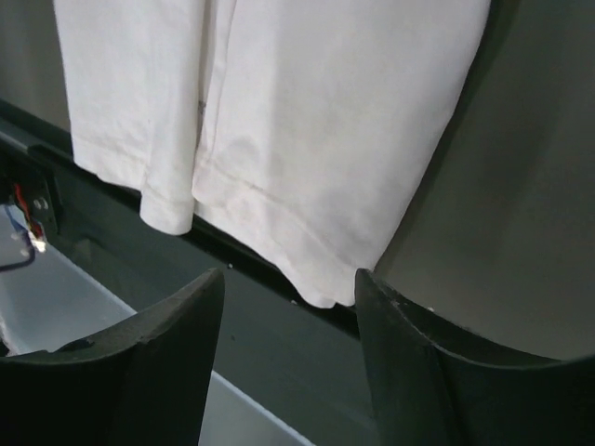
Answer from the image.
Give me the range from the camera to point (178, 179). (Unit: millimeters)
216 mm

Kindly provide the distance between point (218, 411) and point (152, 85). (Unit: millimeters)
295 mm

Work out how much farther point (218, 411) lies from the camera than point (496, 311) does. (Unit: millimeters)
192 mm

